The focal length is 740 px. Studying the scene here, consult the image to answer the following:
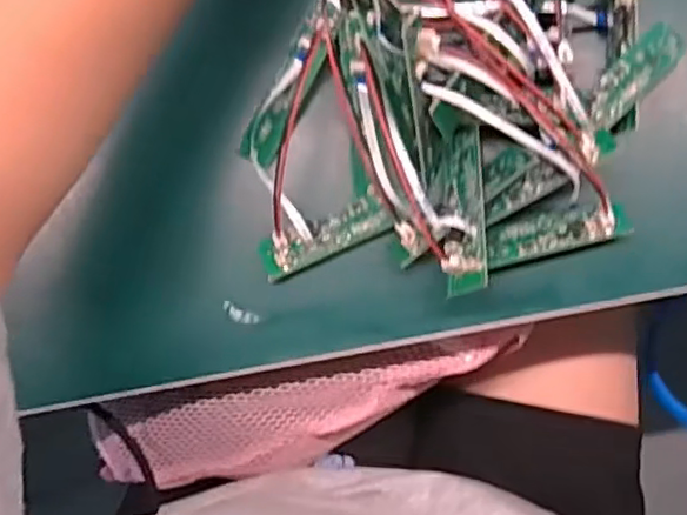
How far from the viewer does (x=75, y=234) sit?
421mm

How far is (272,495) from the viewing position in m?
0.39

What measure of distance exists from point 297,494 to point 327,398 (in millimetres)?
54

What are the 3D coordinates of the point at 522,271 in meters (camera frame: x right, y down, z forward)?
(0.090, 0.007, 0.361)

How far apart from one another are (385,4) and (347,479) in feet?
0.82

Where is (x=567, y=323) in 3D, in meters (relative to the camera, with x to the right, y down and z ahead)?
(0.151, 0.045, 0.480)

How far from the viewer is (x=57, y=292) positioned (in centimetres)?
41.8

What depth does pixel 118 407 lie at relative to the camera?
0.41 m

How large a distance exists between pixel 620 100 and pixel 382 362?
182 mm

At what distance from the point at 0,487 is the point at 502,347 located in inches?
10.04

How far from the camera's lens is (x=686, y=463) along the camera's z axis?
23.44 inches

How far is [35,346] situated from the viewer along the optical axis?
40.8 cm

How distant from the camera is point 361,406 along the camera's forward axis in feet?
1.37

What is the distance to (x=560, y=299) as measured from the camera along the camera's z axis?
0.37 m

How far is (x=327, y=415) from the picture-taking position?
0.42 metres

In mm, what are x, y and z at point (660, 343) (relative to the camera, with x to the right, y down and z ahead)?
(268, 73, 593)
